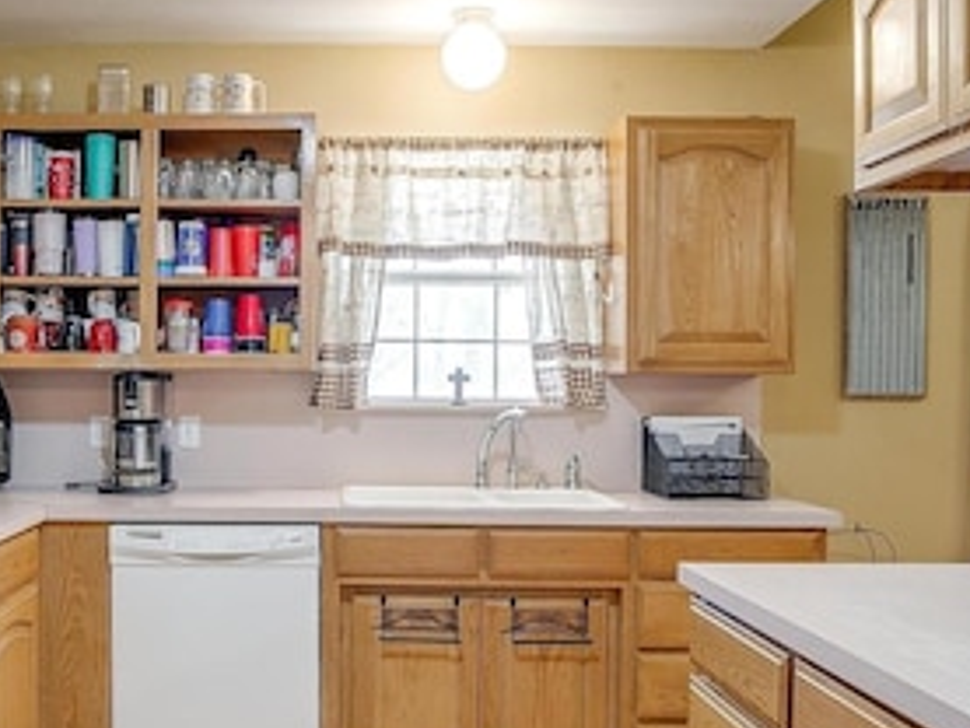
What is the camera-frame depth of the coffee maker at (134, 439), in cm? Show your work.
Edge pixels: (138, 369), (137, 493)
Real size across the line of sight: about 40.3 cm
Size in the image = sqrt((138 - 137)^2 + (493 - 369)^2) = 124 px
Focal length: about 1050 px
Depth = focal length * real size / size in the image = 1050 * 40.3 / 124 = 341.2 cm
